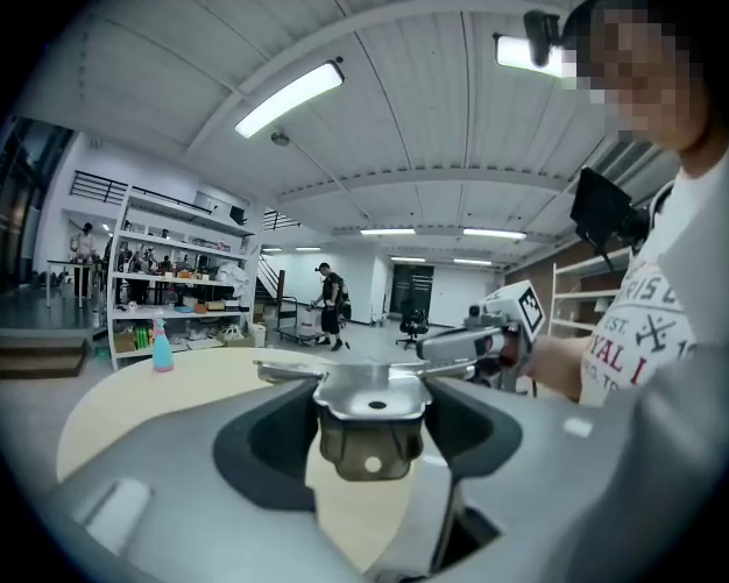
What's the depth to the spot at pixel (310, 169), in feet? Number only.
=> 7.7
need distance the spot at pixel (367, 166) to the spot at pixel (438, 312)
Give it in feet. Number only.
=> 14.2
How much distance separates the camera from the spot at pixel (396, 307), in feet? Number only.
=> 17.5
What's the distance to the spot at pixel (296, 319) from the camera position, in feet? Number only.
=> 11.8
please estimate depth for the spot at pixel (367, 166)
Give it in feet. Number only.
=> 7.4
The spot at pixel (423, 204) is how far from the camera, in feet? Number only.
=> 9.9
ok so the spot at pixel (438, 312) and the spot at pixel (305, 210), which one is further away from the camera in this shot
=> spot at pixel (438, 312)
